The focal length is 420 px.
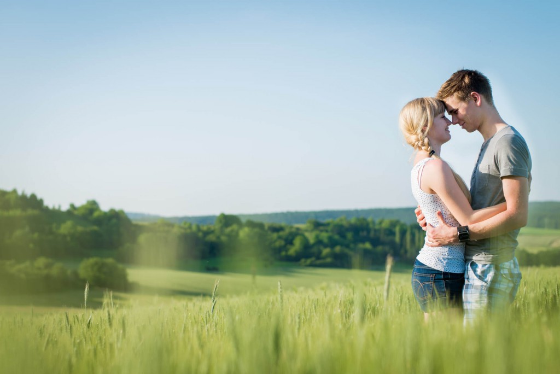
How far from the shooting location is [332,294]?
538cm

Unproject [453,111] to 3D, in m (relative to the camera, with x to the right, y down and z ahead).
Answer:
(1.48, -0.65, 3.60)

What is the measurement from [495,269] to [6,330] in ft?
10.4

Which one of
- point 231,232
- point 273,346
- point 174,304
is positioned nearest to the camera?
point 273,346

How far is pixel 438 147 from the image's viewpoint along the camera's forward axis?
3436 mm

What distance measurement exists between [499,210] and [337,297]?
6.14ft

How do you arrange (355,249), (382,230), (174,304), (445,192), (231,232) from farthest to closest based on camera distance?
1. (382,230)
2. (231,232)
3. (174,304)
4. (445,192)
5. (355,249)

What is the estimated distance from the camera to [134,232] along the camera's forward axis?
3916cm

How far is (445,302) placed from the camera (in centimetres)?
324

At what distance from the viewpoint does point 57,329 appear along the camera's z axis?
2.79m

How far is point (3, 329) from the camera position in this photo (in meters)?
1.96

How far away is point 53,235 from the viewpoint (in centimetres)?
3506

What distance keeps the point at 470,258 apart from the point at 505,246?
0.93ft

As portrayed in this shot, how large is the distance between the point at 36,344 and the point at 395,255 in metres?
1.82

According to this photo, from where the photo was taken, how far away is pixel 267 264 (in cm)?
175

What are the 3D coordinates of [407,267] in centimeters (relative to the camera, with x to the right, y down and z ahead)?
(971, 612, 3219)

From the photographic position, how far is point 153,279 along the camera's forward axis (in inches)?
1251

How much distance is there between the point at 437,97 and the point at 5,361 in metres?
3.52

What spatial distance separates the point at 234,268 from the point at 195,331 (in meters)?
1.27

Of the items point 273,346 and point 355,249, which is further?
point 355,249

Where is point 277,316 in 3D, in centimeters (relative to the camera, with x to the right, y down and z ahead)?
(-1, 52, 171)

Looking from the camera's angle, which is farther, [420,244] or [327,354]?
[420,244]

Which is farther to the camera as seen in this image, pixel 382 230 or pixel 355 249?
pixel 382 230
